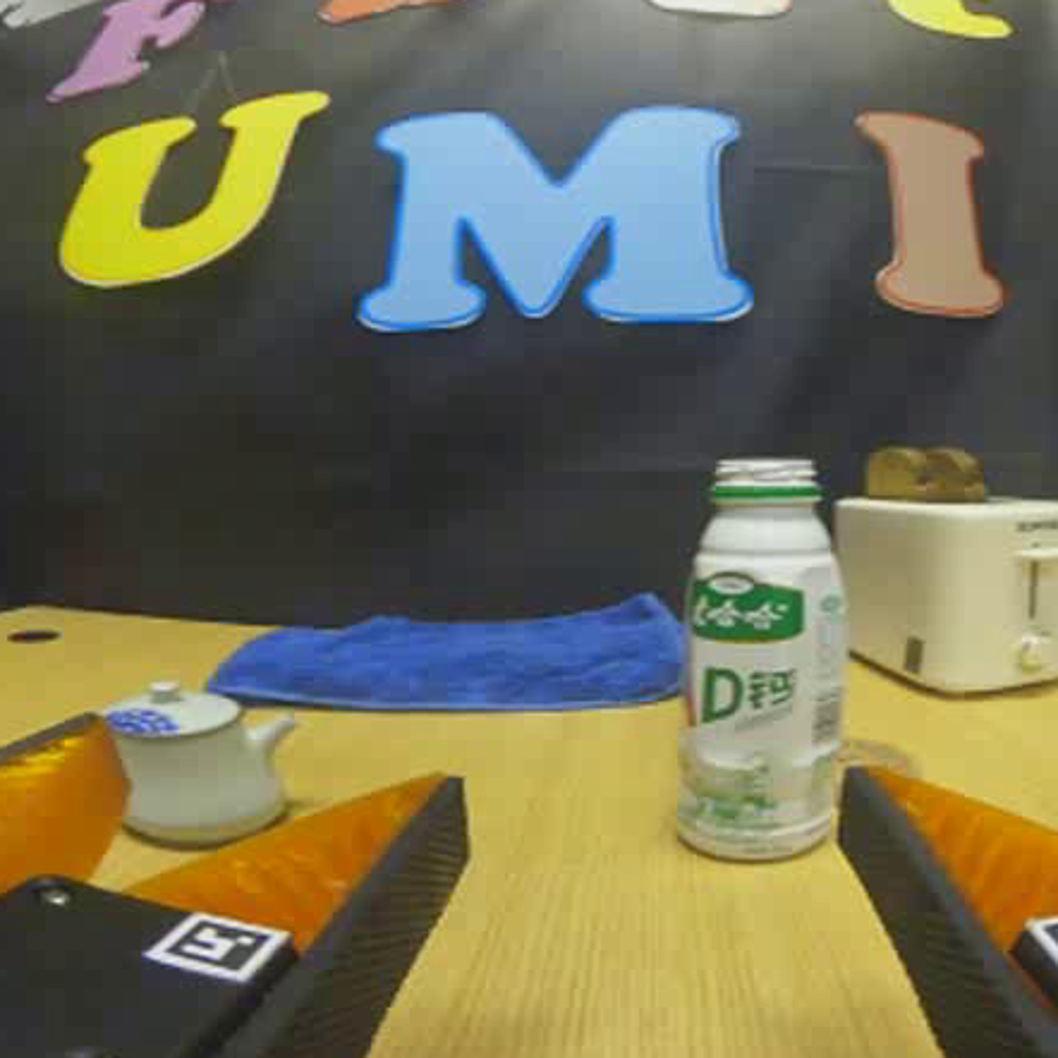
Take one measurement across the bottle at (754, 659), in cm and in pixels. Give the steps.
Physical span ≈ 6.2 cm
Opposite edges: (685, 656), (848, 664)
Span in pixels = √((848 − 685)² + (664 − 656)²) = 163 px
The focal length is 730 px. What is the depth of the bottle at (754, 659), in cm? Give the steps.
Distance from the camera = focal length × physical span ÷ span in pixels = 730 × 6.2 ÷ 163 = 27.8 cm
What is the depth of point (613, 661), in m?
0.500
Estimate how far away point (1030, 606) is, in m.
0.448
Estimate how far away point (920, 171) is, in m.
0.618
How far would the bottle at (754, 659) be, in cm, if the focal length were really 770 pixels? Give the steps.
Distance from the camera = focal length × physical span ÷ span in pixels = 770 × 6.2 ÷ 163 = 29.3 cm
